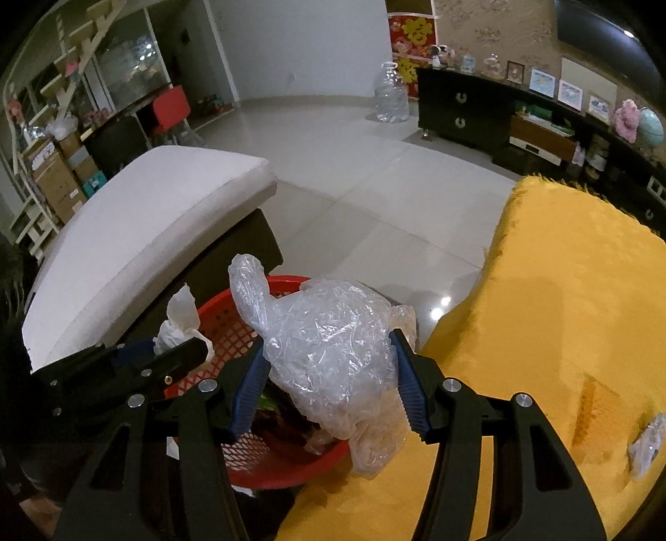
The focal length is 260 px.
Operator: Kindly provide the distance between the spot at pixel (178, 317) and the spot at (297, 93). Tell me briefly.
Robot: I'd say 278.7 cm.
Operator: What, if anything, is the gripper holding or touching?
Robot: The gripper is holding a crumpled, translucent plastic bag between its jaws.
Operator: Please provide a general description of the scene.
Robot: The photo shows an indoor living area with a glossy tiled floor, a large pale cushioned surface on the left and a yellow fabric-covered surface on the right. In the foreground, a black gripper holds crumpled clear plastic over a red perforated basket. A long black cabinet bearing framed items and ornaments stands in the background, and a staircase with cardboard boxes nearby is visible at the upper left.
Operator: For the spot at (411, 236) and the spot at (475, 354), which is farther from the camera? Tell me briefly.
Robot: The spot at (411, 236) lies farther out.
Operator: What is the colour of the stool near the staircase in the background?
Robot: The stool is red.
Operator: Identify whichever of the spot at (297, 93) and the spot at pixel (178, 317) lies farther from the camera. Tell me briefly.
Robot: The spot at (297, 93) is further away.
